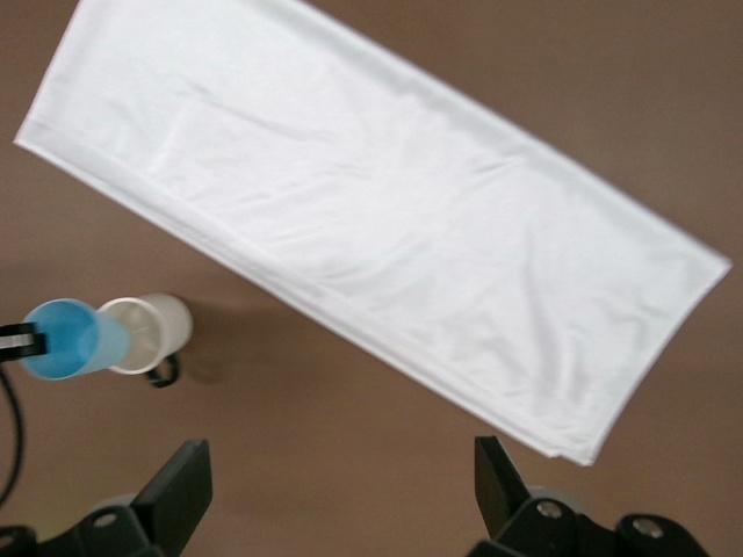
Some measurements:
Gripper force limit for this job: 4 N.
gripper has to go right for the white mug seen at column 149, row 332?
No
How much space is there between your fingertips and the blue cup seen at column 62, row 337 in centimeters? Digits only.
37
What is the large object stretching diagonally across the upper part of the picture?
It is a white piece of folded cloth.
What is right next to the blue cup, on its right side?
A mug is right next to the blue cup on its right side.
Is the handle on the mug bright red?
No, the mug's handle is black.
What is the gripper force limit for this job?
The gripper force limit is 4 N.
